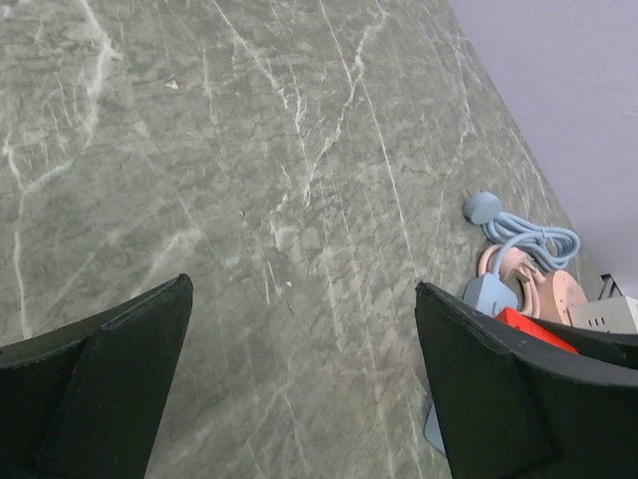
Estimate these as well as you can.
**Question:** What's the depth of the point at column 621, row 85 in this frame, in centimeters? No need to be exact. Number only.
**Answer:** 58

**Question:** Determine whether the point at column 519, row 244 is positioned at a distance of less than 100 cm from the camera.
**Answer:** Yes

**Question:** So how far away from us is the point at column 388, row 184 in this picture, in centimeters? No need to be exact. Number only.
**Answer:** 38

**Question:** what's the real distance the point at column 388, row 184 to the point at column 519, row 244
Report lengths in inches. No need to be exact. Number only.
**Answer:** 8

